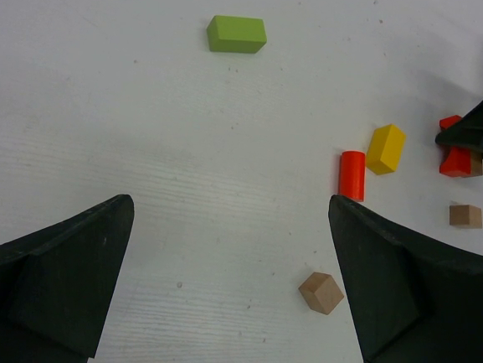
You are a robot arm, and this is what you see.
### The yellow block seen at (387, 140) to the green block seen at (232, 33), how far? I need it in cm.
19.5 cm

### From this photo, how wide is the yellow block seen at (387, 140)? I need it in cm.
3.2 cm

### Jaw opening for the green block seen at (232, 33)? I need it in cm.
3.1 cm

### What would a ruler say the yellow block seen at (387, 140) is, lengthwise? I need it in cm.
5.5 cm

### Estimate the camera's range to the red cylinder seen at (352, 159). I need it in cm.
33.0 cm

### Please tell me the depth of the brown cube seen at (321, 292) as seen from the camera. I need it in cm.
27.7 cm

